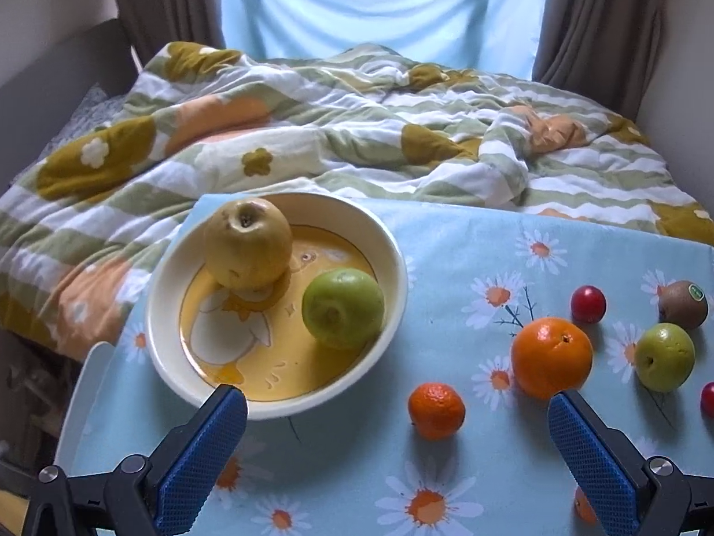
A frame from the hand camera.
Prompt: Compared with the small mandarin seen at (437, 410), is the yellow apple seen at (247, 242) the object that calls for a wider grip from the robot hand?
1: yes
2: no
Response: 1

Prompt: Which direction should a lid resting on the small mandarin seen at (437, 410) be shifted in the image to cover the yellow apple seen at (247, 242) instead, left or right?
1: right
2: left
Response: 2

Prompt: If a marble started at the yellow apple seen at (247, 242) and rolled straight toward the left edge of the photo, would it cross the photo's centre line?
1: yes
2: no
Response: 2

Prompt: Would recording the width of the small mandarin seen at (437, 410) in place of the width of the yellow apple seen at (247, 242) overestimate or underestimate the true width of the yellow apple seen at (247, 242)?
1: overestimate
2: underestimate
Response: 2

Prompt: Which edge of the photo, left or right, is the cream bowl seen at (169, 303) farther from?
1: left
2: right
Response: 2

